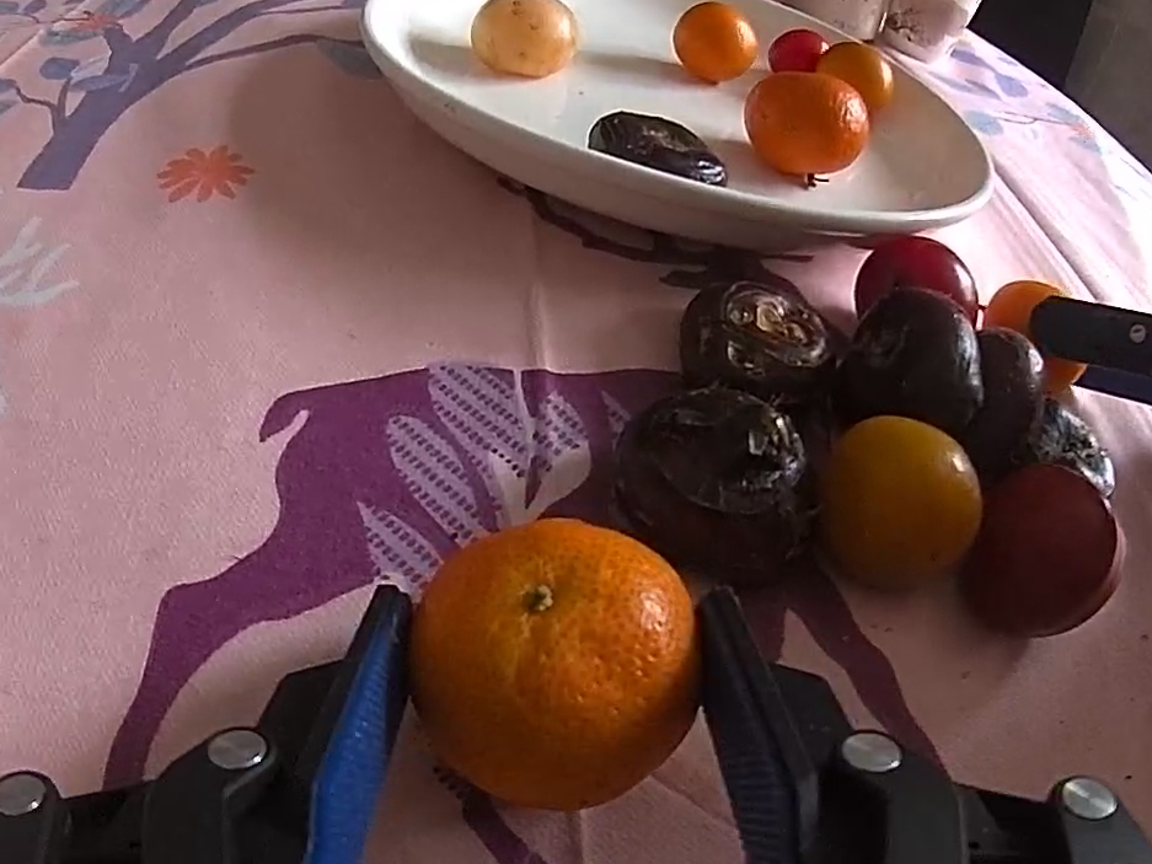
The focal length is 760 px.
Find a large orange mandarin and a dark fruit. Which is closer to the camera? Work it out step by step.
Large orange mandarin: at (551, 636), depth ~ 9.7 cm
Dark fruit: at (716, 481), depth ~ 14.3 cm
Compare the depths: 9.7 < 14.3
Closer to the camera: large orange mandarin
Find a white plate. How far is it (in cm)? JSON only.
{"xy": [927, 170], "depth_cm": 27.3}
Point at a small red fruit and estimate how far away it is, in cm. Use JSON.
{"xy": [797, 48], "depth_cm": 31.5}
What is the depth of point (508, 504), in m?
0.160
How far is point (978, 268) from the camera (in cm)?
26.4
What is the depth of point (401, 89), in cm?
21.6
